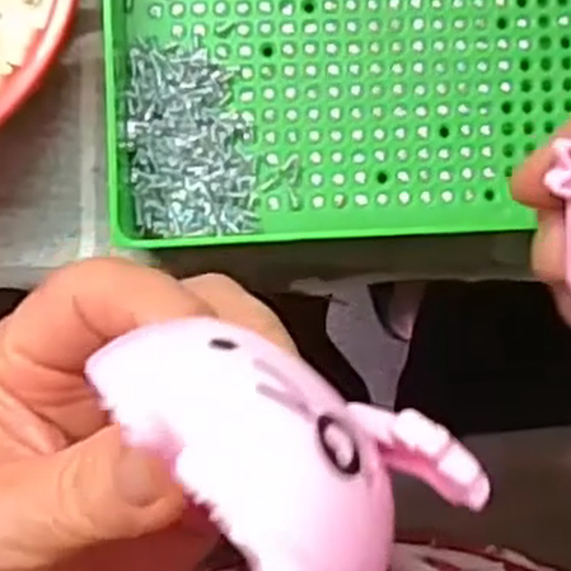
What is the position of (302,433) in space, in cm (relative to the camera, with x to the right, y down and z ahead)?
(0.3, 2.1, 13.2)

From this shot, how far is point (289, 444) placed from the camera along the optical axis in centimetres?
13.0

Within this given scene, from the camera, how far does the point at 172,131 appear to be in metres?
0.280

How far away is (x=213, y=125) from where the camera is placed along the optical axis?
284 mm

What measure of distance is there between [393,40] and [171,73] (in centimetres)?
7.2

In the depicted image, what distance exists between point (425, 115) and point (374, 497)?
7.00 inches

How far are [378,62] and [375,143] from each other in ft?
0.086

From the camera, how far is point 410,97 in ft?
0.957

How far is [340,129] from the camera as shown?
0.291 m

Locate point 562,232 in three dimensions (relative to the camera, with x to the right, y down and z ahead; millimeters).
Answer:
(61, -12, 197)

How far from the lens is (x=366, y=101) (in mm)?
292

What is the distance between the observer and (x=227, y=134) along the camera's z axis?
0.936 ft

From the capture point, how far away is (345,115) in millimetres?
291

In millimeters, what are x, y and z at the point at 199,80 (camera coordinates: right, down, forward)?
(-27, -64, 284)

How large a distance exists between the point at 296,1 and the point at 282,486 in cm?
20.3

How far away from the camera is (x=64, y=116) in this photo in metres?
0.294
